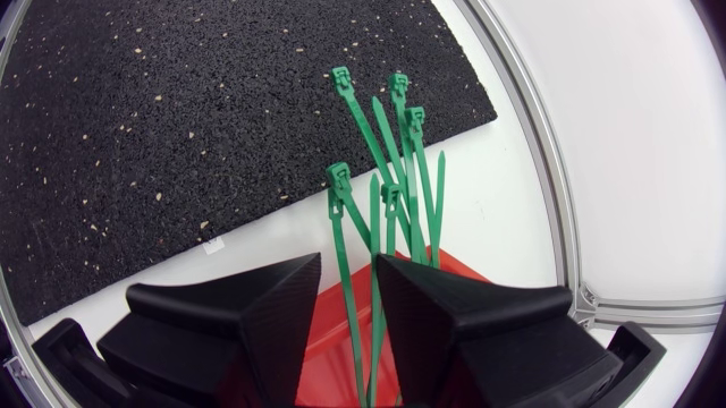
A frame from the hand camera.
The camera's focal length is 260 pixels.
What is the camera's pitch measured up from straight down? approx. 24°
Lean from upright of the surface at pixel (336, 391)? approx. 89°
